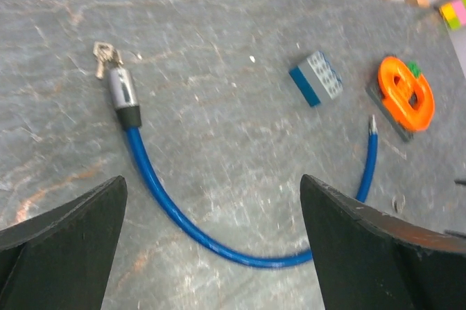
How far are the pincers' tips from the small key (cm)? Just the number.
23.8
